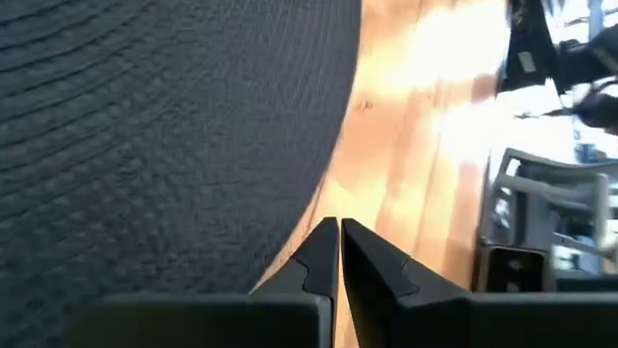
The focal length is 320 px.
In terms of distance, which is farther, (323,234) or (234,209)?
(234,209)

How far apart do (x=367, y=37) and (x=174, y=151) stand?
0.139m

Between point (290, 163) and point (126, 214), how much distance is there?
67 mm

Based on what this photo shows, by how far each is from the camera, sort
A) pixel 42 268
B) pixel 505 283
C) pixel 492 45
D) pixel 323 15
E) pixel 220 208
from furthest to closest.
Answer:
pixel 492 45
pixel 505 283
pixel 323 15
pixel 220 208
pixel 42 268

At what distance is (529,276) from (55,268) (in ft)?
0.955

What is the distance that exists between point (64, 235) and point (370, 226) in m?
0.139

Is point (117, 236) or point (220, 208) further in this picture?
point (220, 208)

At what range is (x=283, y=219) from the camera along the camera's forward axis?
0.136 meters

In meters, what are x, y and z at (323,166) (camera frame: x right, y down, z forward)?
(0.007, -0.004, 0.156)

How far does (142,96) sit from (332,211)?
0.096 meters

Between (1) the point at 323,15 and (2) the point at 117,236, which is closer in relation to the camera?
(2) the point at 117,236

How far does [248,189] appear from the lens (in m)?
0.125

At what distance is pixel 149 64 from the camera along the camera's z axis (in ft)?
0.339

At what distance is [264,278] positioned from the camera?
127 mm

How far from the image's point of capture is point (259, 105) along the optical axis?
0.434 ft

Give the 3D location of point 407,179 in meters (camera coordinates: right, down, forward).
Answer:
(0.065, 0.004, 0.214)

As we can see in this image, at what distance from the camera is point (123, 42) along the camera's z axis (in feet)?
0.324

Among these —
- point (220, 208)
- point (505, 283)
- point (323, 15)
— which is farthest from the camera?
point (505, 283)

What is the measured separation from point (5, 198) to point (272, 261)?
3.29 inches

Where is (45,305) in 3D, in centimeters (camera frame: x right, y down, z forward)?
(-6.6, 3.3, 8.1)

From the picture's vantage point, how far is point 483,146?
331 mm

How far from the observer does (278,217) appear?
0.134 meters

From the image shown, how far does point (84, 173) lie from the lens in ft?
0.292
